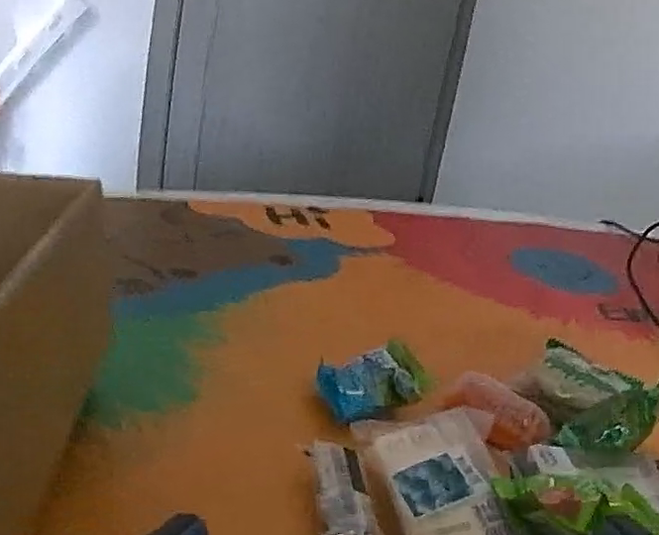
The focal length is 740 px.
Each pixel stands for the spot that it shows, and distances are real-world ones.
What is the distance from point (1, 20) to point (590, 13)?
143.4 cm

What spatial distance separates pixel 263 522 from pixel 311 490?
0.097 ft

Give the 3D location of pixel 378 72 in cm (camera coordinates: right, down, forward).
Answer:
(13.1, -56.3, 207.3)

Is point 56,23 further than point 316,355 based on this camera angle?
Yes

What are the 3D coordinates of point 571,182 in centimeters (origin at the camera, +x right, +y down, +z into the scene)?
(52.4, -19.3, 155.0)

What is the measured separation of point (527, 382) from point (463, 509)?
0.436 feet

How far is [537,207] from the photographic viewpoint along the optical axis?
5.525 ft

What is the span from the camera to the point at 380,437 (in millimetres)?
309

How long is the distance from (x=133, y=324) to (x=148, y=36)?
1.632 metres

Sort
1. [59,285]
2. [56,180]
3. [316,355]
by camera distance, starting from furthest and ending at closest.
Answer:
[316,355]
[56,180]
[59,285]

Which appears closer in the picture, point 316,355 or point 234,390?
point 234,390

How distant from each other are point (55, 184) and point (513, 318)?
314mm

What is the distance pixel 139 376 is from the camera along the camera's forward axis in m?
0.358

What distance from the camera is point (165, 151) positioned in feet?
6.600

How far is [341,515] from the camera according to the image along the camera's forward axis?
26.0cm

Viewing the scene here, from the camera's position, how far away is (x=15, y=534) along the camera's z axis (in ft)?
0.676

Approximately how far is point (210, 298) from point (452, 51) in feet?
5.971

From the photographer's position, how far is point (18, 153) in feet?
6.124

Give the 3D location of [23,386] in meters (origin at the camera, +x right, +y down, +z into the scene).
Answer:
(-0.097, 0.035, 0.216)

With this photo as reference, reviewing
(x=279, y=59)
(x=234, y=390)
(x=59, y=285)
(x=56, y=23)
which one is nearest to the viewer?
(x=59, y=285)

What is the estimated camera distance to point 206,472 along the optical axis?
30.1 centimetres

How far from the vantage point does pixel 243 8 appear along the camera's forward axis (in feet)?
6.230

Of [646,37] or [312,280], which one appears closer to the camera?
[312,280]
